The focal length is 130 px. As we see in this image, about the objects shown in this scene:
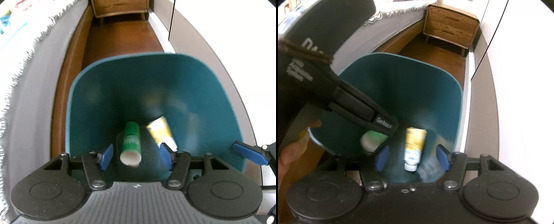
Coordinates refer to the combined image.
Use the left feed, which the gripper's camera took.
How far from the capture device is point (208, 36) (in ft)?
1.174

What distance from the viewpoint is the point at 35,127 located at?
24.5 centimetres

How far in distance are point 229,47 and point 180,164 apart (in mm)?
398

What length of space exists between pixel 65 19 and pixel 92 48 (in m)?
0.469

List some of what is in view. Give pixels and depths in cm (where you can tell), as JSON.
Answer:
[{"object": "white cap", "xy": [131, 158]}, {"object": "teal bin", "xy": [172, 83], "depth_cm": 25.4}, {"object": "wooden floor", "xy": [120, 39], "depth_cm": 87.9}, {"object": "white wall", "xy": [215, 43], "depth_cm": 32.9}, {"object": "fringed white cover", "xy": [14, 54]}, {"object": "yellow-and-white tube", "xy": [161, 133]}]

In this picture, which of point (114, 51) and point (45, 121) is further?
point (114, 51)

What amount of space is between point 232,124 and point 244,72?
222mm

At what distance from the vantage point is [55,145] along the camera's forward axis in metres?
0.310

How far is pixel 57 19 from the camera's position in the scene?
12.37 inches

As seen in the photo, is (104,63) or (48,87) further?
(48,87)

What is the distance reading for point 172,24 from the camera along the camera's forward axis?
609 mm

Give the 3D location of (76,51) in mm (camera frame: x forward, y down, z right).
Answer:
(517, -313, -295)

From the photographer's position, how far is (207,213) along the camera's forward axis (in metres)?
0.036

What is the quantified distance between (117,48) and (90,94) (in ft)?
2.610

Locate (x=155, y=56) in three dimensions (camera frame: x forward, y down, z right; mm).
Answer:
(198, -99, 29)

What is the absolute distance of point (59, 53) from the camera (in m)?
0.380

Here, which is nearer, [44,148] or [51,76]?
[44,148]

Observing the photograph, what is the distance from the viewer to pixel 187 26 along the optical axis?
18.21 inches
